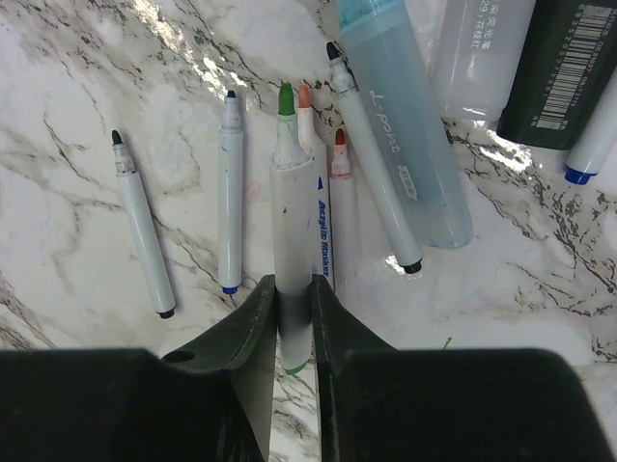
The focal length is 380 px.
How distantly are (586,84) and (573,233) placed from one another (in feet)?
0.18

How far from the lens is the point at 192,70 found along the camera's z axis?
13.8cm

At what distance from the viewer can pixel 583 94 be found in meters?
0.11

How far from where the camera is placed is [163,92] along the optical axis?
0.14m

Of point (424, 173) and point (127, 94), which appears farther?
point (127, 94)

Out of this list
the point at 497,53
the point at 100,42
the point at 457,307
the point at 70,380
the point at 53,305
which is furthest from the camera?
the point at 53,305

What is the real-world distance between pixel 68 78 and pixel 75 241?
0.247 ft

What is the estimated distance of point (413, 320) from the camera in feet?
0.55

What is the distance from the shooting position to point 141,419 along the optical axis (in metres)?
0.04

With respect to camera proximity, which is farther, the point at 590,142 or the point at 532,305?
the point at 532,305

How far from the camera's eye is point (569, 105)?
11.0 cm

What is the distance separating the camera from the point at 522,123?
0.378 ft

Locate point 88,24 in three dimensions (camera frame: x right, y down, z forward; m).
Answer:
(-0.080, -0.075, 0.137)

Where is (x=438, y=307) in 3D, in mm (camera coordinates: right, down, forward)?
(56, 33, 161)

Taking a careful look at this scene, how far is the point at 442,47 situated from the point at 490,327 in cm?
11.5

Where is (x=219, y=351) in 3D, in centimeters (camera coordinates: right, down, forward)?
(-1.8, 2.4, 7.7)

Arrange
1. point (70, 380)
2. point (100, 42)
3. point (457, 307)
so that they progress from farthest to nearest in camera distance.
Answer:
point (457, 307)
point (100, 42)
point (70, 380)

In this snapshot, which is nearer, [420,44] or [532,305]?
[420,44]

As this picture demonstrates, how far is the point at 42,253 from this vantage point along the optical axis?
0.618 ft

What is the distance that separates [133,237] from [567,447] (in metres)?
0.17

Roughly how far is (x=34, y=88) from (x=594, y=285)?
23.5 cm

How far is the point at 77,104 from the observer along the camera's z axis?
151 mm

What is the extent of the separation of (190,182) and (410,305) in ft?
0.35
